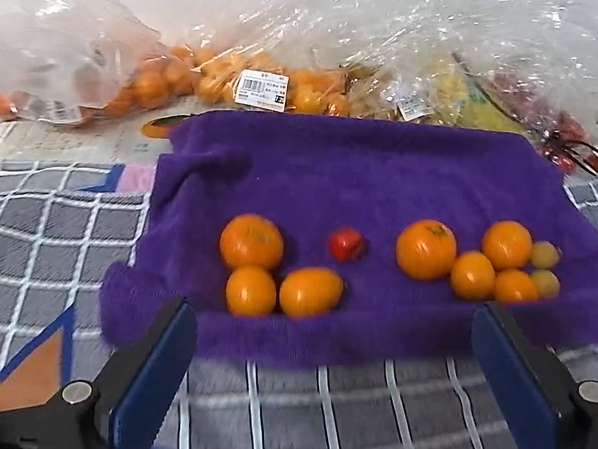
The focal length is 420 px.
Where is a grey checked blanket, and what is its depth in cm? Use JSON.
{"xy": [20, 240], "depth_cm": 25.8}
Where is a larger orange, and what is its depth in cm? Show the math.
Pixel: (426, 248)
Edge pixels: (395, 253), (456, 247)
Size in pixels = √((456 − 395)² + (253 − 247)²) = 61 px
Physical size ≈ 4.4 cm
Depth = focal length × physical size / size in pixels = 420 × 4.4 / 61 = 30.3 cm
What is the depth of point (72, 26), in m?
0.264
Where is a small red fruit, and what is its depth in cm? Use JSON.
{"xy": [346, 245], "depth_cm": 29.5}
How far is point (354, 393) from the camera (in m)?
0.234
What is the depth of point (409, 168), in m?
0.398
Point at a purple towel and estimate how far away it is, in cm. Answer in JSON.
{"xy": [377, 185], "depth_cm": 37.4}
